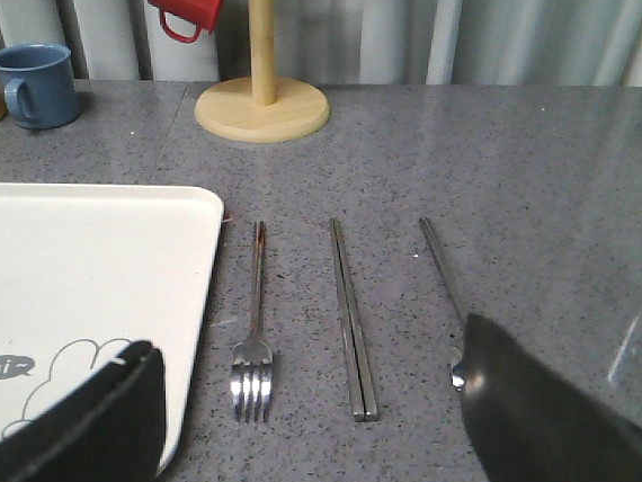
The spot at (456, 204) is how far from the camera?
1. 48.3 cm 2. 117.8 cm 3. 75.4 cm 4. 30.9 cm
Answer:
1
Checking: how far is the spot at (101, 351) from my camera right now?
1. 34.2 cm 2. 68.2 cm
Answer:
1
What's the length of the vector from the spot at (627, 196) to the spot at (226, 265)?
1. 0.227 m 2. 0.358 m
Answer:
2
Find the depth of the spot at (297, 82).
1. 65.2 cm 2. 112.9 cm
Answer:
1
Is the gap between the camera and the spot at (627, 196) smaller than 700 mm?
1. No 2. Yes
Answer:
2
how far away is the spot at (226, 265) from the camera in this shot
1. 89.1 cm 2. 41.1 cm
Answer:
2
